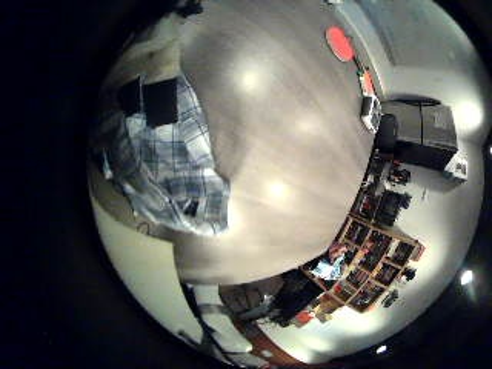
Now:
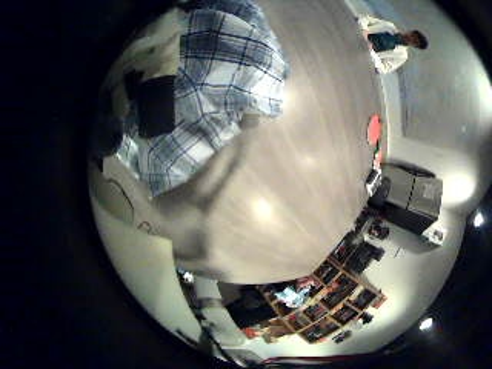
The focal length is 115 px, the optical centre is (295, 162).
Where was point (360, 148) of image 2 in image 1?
[325, 64]
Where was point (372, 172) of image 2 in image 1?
[365, 101]
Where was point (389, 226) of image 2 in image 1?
[408, 168]
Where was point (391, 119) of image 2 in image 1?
[371, 49]
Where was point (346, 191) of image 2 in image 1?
[329, 129]
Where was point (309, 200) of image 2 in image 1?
[248, 156]
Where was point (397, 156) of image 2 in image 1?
[393, 89]
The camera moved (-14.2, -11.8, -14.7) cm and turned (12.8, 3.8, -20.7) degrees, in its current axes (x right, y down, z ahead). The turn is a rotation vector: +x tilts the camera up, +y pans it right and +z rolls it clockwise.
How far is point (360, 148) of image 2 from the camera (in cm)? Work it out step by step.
Same point in image 1: (325, 64)
Lens distortion: too large to triangulate
Estimated depth ~ 48.5 cm
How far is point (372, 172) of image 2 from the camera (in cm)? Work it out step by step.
Same point in image 1: (365, 101)
Lens distortion: too large to triangulate
Estimated depth ~ 64.3 cm
